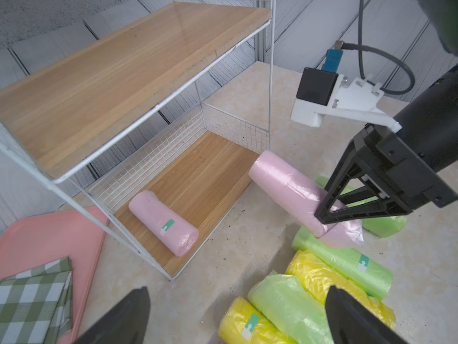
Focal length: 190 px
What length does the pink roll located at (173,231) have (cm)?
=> 13.4 cm
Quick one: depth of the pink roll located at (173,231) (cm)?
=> 30.7 cm
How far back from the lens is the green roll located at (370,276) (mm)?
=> 254 mm
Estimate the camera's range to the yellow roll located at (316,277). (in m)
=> 0.258 m
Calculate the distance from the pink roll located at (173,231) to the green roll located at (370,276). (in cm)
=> 28.0 cm
